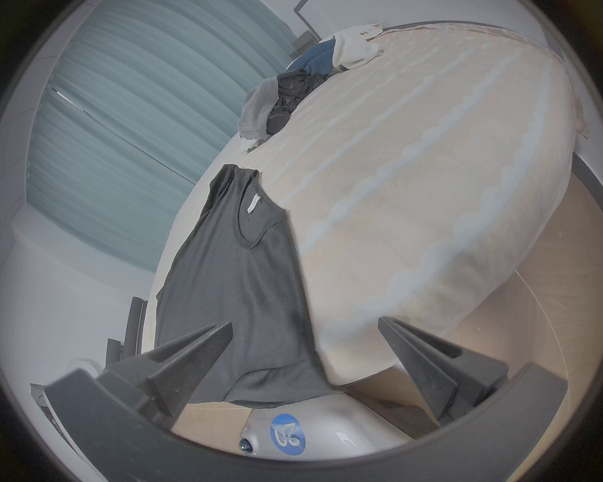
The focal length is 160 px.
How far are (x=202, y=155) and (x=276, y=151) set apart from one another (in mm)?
1468

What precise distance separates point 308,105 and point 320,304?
1.410 feet

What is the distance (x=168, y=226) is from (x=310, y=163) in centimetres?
215.6

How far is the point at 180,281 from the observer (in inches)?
13.59

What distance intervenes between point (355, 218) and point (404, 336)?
8.7 cm

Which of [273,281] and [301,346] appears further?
[273,281]

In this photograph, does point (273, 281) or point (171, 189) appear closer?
point (273, 281)

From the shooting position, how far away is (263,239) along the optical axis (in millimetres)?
187

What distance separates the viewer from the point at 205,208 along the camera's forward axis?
39.0cm

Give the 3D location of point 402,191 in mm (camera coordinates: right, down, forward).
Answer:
(74, -36, 106)

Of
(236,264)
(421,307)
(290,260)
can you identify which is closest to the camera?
(421,307)

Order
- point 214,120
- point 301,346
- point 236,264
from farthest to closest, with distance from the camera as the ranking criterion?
point 214,120
point 236,264
point 301,346

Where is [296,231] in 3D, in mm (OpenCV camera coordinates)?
(-5, -10, 161)

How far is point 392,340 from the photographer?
2.82 inches

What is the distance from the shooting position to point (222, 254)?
24.7 cm

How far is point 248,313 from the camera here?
0.154m

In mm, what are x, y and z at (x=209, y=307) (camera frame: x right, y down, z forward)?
(-136, 99, 212)

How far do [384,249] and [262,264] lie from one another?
0.121 meters

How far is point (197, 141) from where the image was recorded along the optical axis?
1.183 meters

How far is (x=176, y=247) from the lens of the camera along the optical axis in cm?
59.4

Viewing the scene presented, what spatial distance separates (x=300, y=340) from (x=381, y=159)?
16.4cm

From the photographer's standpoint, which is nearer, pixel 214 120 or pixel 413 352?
pixel 413 352

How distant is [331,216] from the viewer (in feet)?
0.456
